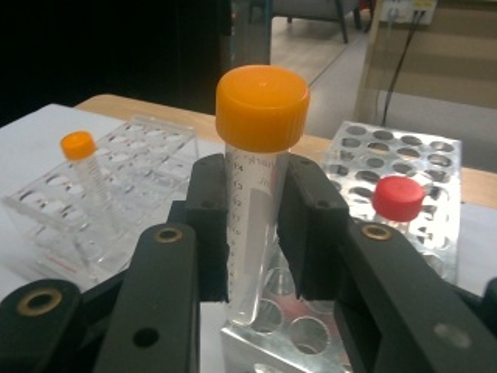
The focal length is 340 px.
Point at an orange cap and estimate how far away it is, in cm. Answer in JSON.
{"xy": [263, 95], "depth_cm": 6.5}
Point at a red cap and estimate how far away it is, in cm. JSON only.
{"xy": [398, 196], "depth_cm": 14.5}
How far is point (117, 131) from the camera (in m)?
0.337
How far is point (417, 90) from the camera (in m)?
1.324
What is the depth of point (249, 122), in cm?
6.5
